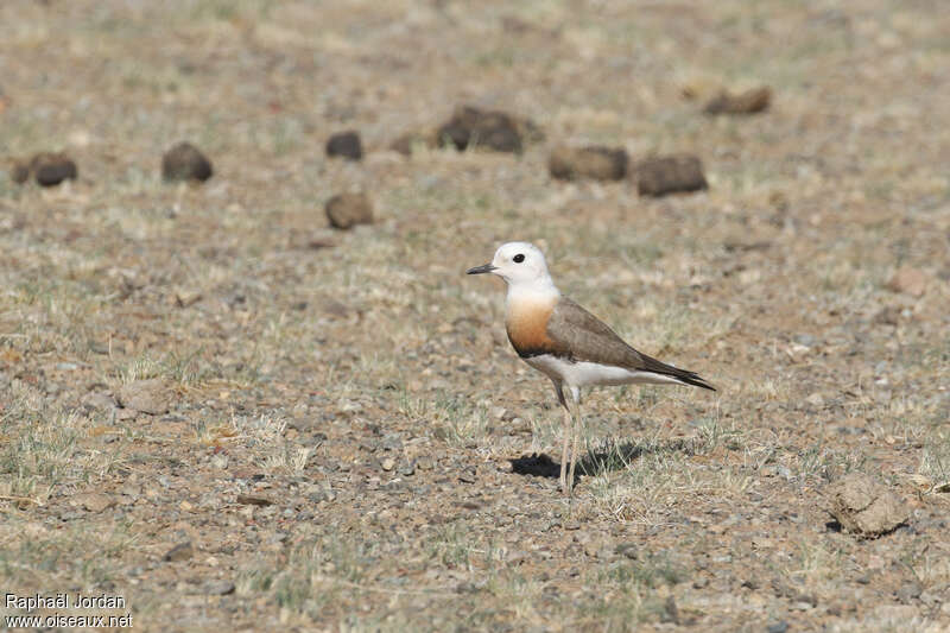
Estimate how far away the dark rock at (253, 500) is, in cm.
704.3
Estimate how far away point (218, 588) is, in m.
5.996
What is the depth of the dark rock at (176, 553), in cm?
630.1
